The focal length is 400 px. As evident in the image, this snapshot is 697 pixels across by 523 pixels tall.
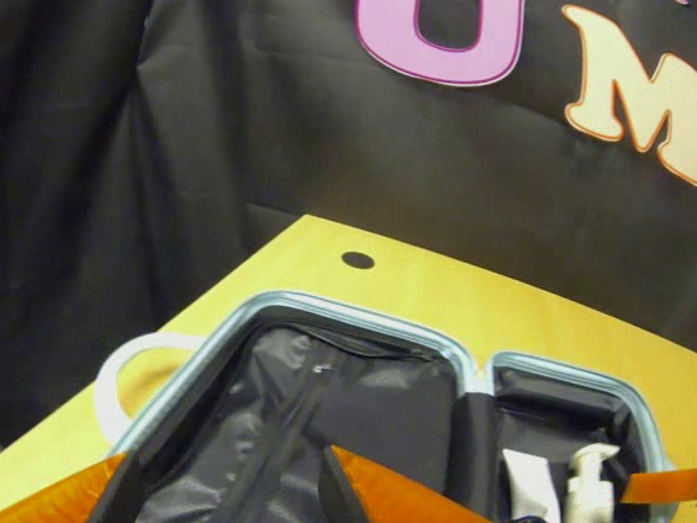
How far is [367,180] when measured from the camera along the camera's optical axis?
735mm

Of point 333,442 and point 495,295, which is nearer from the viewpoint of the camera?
point 333,442

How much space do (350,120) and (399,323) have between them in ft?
1.544

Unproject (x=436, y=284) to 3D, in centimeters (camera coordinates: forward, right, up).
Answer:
(63.3, 14.4, -3.9)

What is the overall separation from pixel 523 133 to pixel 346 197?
0.371 meters

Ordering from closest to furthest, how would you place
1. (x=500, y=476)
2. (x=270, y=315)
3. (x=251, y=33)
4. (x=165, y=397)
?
(x=165, y=397) → (x=500, y=476) → (x=270, y=315) → (x=251, y=33)

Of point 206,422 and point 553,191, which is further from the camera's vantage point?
point 553,191

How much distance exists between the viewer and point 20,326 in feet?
1.906

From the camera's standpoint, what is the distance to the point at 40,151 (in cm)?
52.2

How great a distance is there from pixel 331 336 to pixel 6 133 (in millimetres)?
644

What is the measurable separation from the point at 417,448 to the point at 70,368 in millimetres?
819

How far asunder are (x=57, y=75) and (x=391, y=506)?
798 millimetres

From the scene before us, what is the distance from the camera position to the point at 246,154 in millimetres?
760

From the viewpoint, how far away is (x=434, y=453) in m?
0.269

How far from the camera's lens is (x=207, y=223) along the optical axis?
80.8 centimetres

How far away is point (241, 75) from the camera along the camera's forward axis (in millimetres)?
674

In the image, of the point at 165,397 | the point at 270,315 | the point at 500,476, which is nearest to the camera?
the point at 165,397

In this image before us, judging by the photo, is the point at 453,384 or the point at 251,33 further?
the point at 251,33

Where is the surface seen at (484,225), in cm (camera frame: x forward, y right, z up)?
(71.8, 26.0, 8.0)

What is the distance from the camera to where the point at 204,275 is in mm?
856

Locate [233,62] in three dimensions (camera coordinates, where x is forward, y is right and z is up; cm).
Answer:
(66.0, -19.1, 44.7)

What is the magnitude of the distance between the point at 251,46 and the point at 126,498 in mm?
788

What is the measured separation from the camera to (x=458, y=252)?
75.6cm
